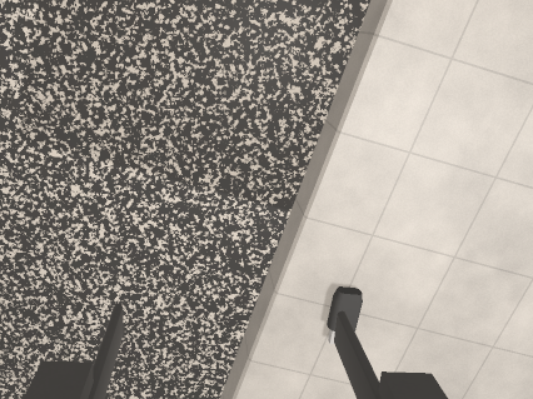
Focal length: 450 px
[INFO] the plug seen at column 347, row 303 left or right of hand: right
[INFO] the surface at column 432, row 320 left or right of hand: right
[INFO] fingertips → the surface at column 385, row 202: 6.3 in
